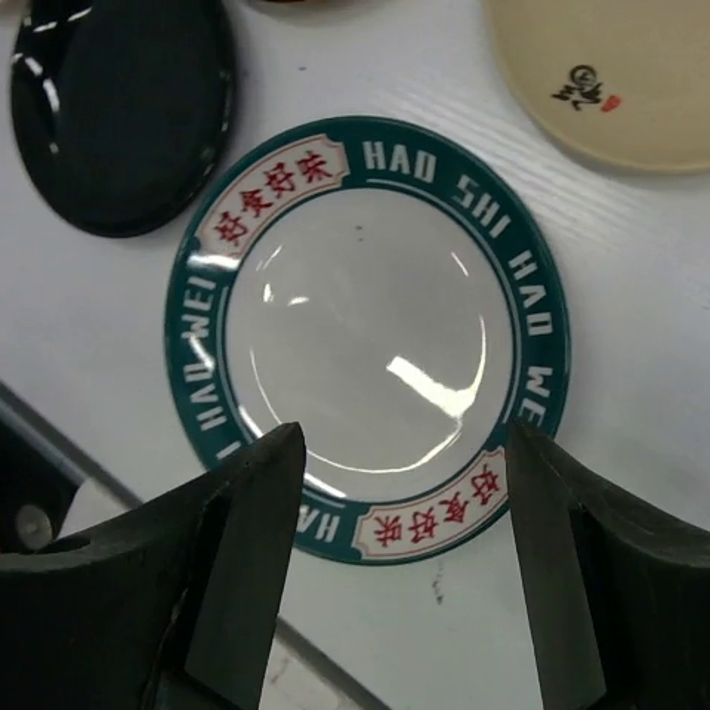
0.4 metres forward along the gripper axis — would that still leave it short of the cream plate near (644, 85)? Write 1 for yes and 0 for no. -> 0
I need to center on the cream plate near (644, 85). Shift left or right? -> Right
